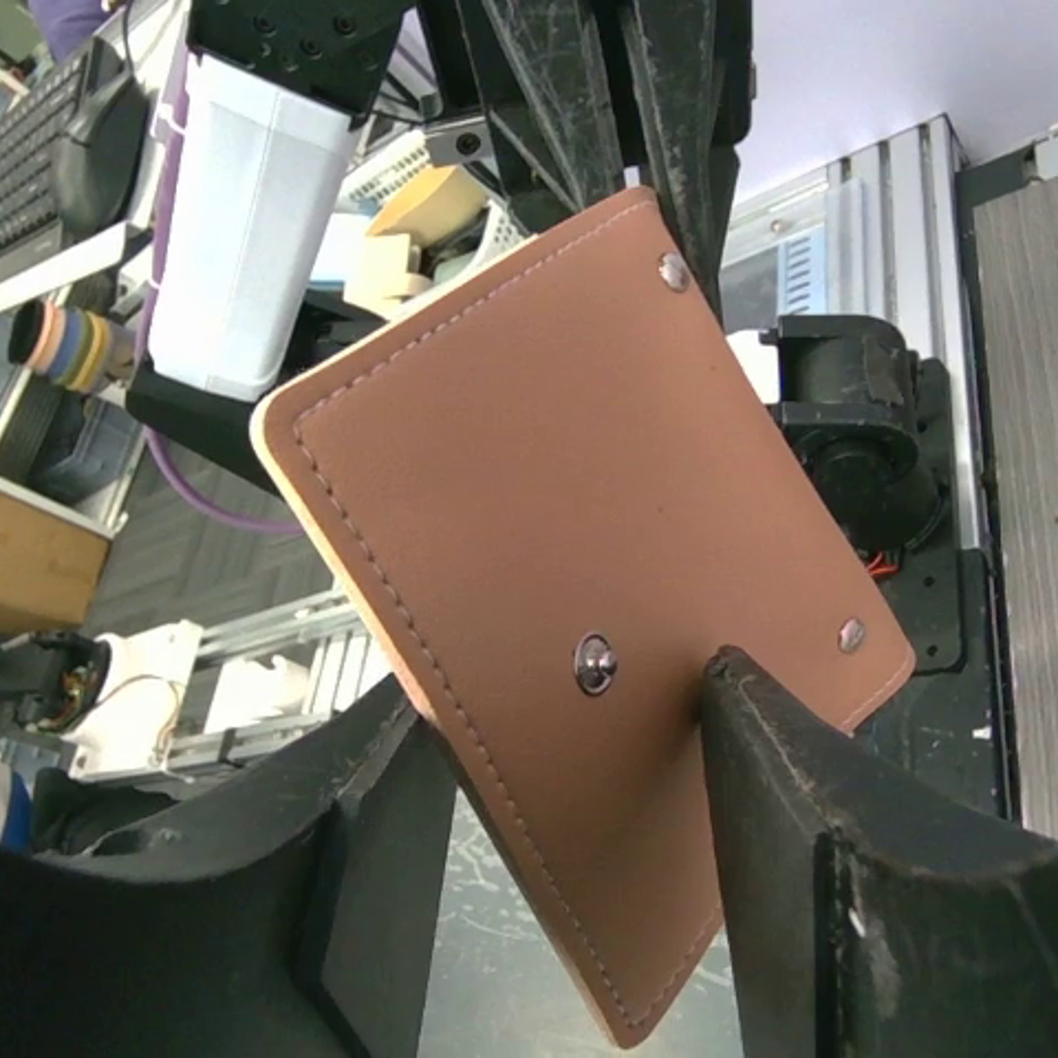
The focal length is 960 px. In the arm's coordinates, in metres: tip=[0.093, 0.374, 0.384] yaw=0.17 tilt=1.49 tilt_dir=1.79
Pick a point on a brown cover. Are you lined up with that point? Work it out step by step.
Brown cover: pixel (527, 457)
Spot straight below the gripper: (577, 656)
Error right in the image ≈ 0.015 m (measured parallel to the ground, though from here the point appears left of the landing spot)
Error up in the image ≈ 0.012 m
Image right, in the arm's axes = (cos(yaw), sin(yaw)) = (cos(0.17), sin(0.17)) = (0.986, 0.169)
Image up, in the arm's axes = (-sin(yaw), cos(yaw)) = (-0.169, 0.986)
Move = error right · image right + error up · image up = 0.015 · (0.986, 0.169) + 0.012 · (-0.169, 0.986) = (0.013, 0.014) m
New position = tip + move = (0.093, 0.374) + (0.013, 0.014) = (0.106, 0.388) m
Length of the move = √(0.013² + 0.014²) = 0.019 m
Lined up (within 0.02 m)? 0.019 < 0.02, so yes
